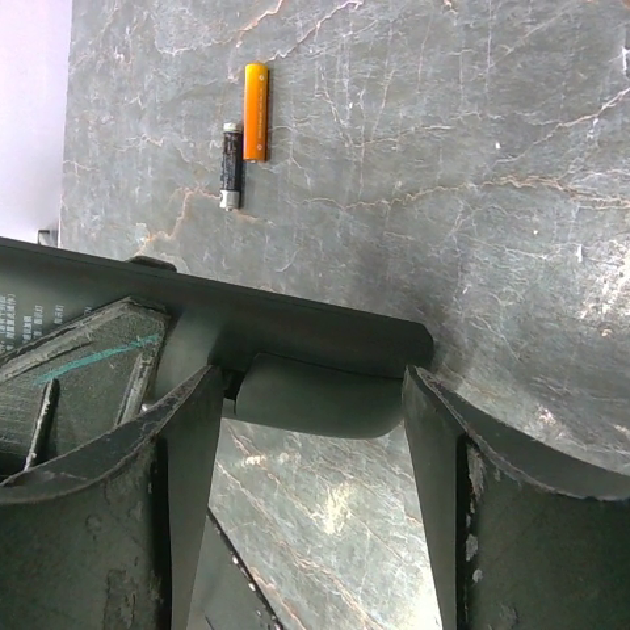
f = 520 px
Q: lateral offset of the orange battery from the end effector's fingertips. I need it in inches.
0.9 in to the left
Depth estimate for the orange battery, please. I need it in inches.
9.1 in
